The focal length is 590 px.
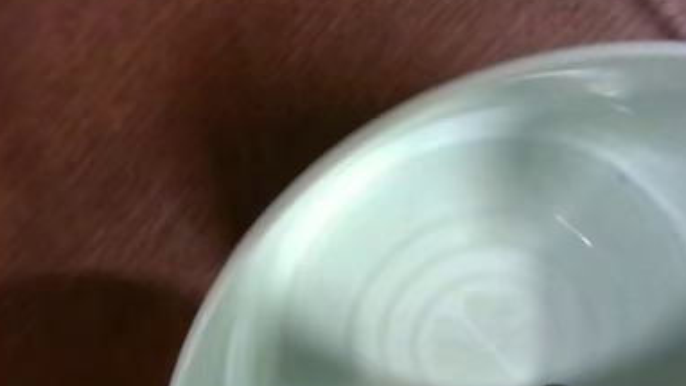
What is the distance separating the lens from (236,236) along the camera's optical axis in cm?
12.2

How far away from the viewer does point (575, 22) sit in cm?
11.7

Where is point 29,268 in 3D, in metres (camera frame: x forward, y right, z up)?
(0.120, -0.069, -0.017)

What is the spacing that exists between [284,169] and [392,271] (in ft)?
0.104

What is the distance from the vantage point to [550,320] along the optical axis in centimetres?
13.1

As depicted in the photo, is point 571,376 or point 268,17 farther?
point 571,376

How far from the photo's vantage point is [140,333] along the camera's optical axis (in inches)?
4.96

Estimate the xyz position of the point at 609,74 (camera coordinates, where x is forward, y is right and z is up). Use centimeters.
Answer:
(11.0, 4.6, 2.1)

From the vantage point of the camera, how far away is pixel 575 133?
0.120 metres

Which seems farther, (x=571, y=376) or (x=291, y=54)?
(x=571, y=376)

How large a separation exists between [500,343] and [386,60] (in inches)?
2.60

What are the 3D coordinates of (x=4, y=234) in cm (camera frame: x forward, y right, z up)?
(11.8, -7.4, -0.9)

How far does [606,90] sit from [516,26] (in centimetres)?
2.0

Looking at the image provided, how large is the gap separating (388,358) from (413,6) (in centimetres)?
7.4

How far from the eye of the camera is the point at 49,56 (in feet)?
0.362

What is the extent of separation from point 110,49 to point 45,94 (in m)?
0.017

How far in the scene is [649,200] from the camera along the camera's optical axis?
12.5 cm

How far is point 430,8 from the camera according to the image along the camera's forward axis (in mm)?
114

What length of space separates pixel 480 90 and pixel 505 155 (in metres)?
0.017

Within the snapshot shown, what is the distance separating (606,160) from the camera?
0.123 metres
